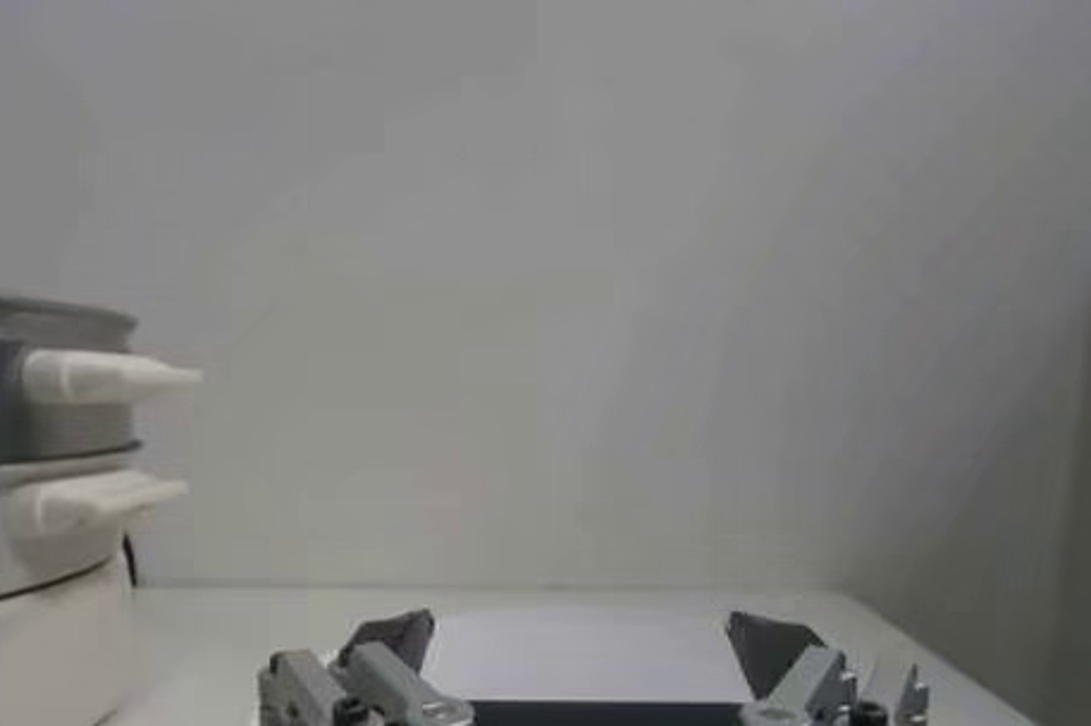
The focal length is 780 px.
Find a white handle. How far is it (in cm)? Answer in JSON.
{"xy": [68, 376], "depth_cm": 35.2}
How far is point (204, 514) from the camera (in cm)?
70.5
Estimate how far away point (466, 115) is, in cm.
67.2
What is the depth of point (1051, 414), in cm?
72.6
